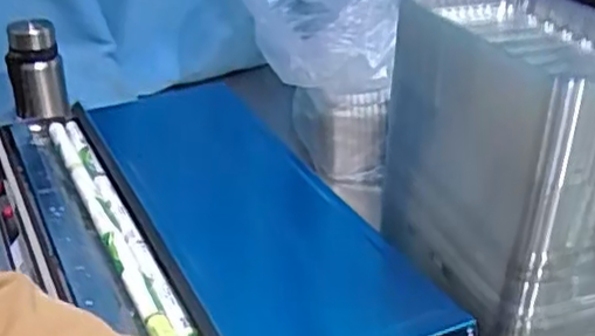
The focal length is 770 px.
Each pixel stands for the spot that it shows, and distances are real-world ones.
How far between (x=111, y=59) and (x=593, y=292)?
89.2 centimetres

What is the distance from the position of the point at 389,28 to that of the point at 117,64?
462mm

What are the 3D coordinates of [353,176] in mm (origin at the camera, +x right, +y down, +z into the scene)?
(78, 12, 1076)

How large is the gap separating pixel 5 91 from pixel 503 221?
2.691ft

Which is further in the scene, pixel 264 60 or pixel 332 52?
pixel 264 60

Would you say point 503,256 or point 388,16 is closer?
point 503,256

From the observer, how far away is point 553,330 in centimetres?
58.8

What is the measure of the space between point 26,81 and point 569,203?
843 millimetres

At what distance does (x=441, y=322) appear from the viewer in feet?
1.820

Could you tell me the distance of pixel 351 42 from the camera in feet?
3.213

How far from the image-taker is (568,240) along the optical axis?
561 mm

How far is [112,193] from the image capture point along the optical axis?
710mm

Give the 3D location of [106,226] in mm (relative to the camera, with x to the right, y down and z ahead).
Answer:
(-166, 51, 667)

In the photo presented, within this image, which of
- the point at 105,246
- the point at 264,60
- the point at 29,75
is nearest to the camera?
the point at 105,246

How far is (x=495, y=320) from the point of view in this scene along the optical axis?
1.922ft

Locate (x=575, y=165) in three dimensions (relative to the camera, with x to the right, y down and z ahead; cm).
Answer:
(19.3, -0.1, 54.1)

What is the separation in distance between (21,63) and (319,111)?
1.410ft

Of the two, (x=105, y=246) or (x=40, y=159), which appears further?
(x=40, y=159)

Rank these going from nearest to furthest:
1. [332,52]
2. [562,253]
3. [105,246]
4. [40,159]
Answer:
[562,253], [105,246], [40,159], [332,52]

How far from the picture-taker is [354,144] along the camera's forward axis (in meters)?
1.056

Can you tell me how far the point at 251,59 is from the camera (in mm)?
1363

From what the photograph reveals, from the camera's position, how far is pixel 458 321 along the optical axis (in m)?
0.549

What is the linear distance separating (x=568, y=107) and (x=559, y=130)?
18 mm
